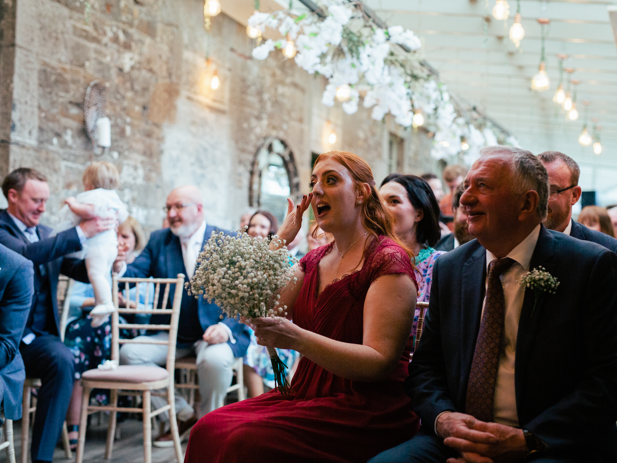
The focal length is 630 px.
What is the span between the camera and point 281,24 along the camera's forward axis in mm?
6982

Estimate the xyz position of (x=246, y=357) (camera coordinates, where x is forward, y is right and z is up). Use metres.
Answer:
(4.85, -0.48, -0.97)

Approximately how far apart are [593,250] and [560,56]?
29.2ft

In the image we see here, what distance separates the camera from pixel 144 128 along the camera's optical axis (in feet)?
22.6

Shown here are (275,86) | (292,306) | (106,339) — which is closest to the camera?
(292,306)

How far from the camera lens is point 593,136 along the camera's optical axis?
56.3 ft

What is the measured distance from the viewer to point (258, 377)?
493 centimetres

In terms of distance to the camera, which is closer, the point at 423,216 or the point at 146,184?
the point at 423,216

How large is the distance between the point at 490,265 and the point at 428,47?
9409 millimetres

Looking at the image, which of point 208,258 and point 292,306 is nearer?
point 208,258

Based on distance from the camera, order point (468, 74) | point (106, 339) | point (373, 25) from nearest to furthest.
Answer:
point (106, 339)
point (373, 25)
point (468, 74)

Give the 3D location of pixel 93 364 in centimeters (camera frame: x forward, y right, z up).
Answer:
(472, -161, -100)

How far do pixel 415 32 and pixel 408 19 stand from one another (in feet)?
1.49

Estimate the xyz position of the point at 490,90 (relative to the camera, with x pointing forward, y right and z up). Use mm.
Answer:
(14052, 4103, 3180)

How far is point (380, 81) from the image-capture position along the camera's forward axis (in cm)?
812

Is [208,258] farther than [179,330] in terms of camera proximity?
No

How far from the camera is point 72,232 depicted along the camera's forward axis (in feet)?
13.5

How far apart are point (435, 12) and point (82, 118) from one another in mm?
5282

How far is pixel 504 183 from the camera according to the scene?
2148 mm

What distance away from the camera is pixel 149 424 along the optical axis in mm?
3851

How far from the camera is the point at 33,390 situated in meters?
4.63

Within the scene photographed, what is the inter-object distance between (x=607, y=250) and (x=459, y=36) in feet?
30.4

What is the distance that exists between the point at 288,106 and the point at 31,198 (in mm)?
6140
